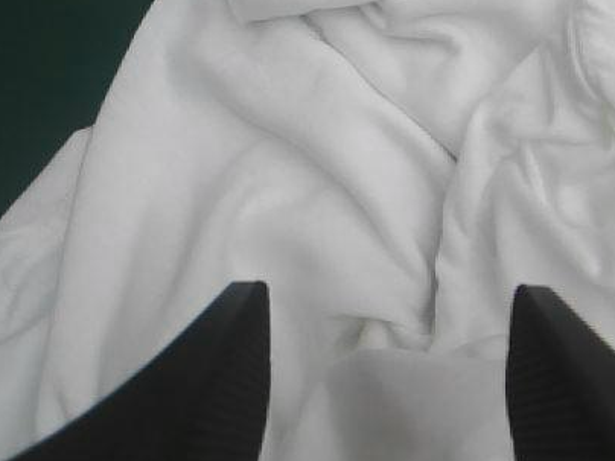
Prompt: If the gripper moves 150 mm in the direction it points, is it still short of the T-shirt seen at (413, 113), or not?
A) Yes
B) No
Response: B

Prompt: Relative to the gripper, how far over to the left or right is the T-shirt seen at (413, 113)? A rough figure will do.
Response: right: 8 mm

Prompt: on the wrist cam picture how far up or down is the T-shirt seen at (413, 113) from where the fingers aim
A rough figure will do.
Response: up: 4 mm

